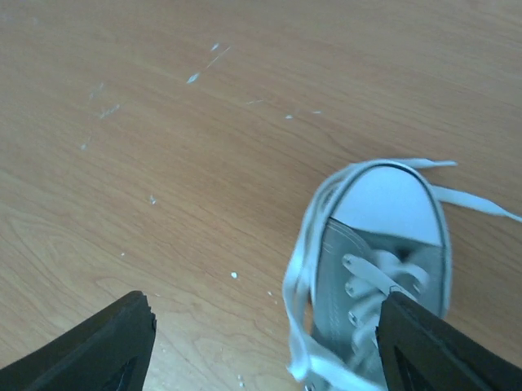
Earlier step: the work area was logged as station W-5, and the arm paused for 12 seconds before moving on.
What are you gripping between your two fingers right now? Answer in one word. Nothing
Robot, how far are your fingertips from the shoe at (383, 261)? 12.4 centimeters
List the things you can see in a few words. Shoe with laces, wooden surface, gripper fingers
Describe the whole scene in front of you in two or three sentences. A grey shoe with a white toe cap and pale laces sits on a brown wooden surface. The surface has scattered pale marks and specks. Two dark gripper fingers show at the bottom edge, spread apart.
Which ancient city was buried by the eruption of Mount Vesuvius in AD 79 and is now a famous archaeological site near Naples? The city was Pompeii.
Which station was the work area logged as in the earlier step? Station W-5
